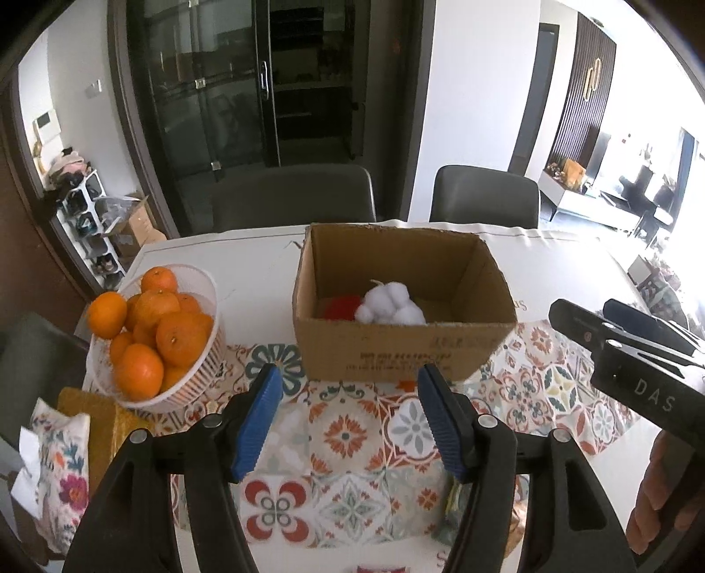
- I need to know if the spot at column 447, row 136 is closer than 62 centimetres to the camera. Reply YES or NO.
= NO
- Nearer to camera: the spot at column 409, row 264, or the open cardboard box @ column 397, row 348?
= open cardboard box @ column 397, row 348
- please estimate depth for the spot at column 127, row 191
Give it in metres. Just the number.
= 1.118
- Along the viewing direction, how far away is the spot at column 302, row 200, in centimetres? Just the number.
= 56.5
